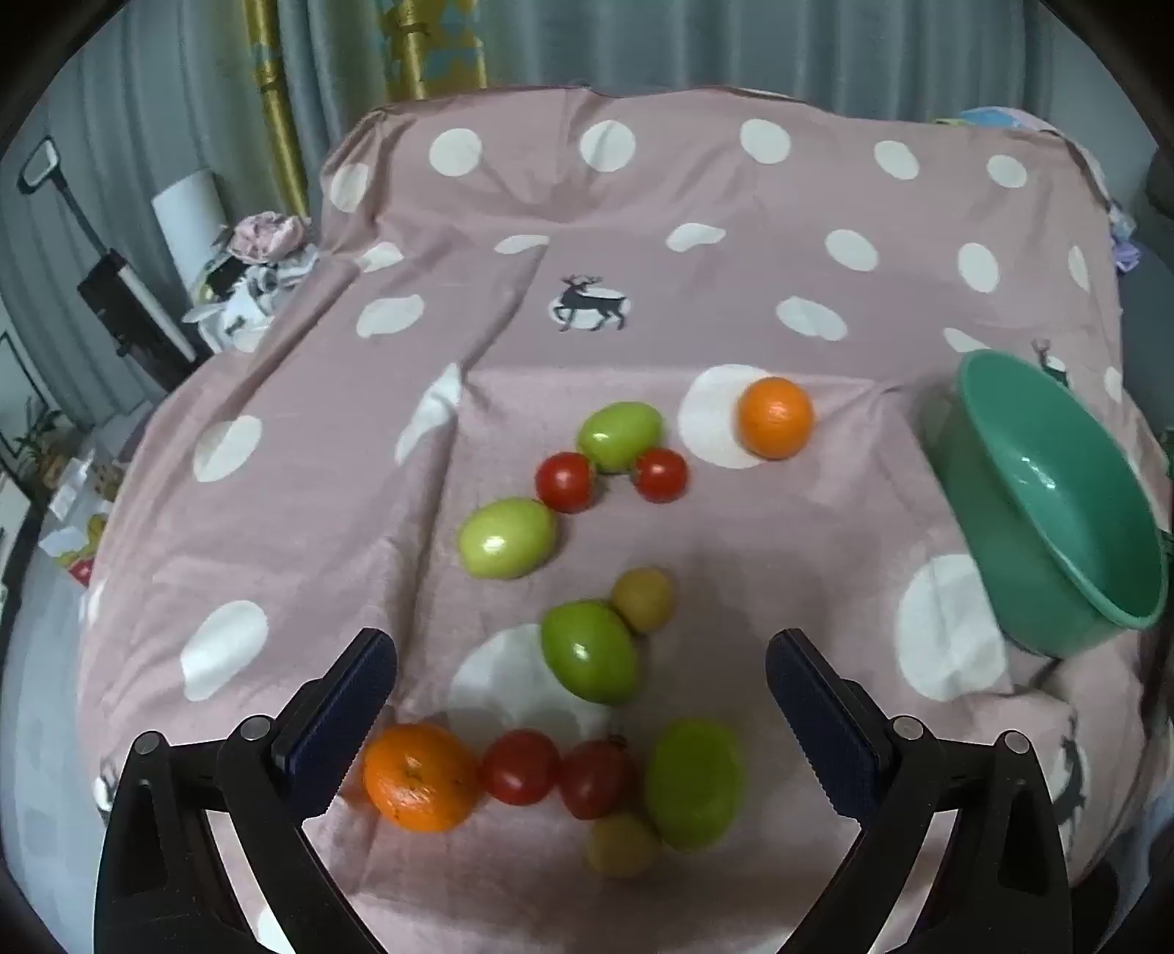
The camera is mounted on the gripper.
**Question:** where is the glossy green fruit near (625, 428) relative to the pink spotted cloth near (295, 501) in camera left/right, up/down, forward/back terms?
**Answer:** 206 mm right; 38 mm up; 16 mm back

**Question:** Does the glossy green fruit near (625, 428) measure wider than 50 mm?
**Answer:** no

